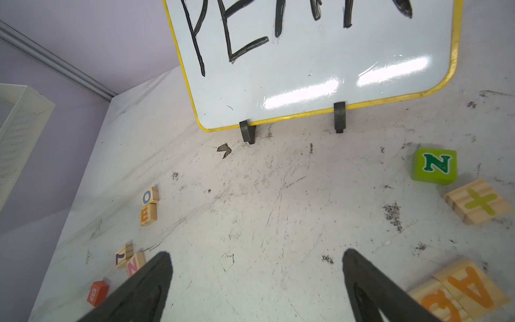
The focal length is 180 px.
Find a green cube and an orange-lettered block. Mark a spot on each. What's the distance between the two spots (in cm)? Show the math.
Green cube: at (435, 163), depth ~ 17.9 cm
Orange-lettered block: at (136, 262), depth ~ 31.6 cm
Offset in the image plane ~ 42.0 cm
Depth offset = 31.6 - 17.9 = 13.7 cm
Distance = sqrt(offset in the image plane**2 + depth offset**2) = sqrt(42.0**2 + 13.7**2) = 44.2 cm
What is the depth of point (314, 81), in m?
0.234
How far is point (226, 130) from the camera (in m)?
0.319
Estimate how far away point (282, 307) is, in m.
0.212
